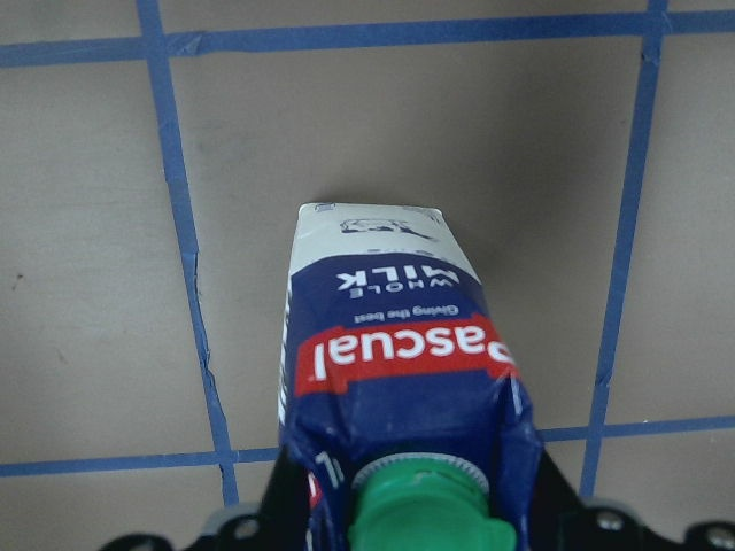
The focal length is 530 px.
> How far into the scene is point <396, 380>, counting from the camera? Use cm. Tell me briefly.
The z-distance from the camera to point <396, 380> is 11.9 centimeters.
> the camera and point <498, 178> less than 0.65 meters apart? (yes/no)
yes
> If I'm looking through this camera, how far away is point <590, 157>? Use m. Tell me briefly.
From the viewpoint of this photo, point <590, 157> is 0.275 meters away.
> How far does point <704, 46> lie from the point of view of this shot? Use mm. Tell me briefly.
Point <704, 46> has a depth from the camera of 257 millimeters.
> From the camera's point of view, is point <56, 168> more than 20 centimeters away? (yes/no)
yes
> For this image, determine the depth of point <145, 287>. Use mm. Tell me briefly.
The distance between the lens and point <145, 287> is 290 millimeters.
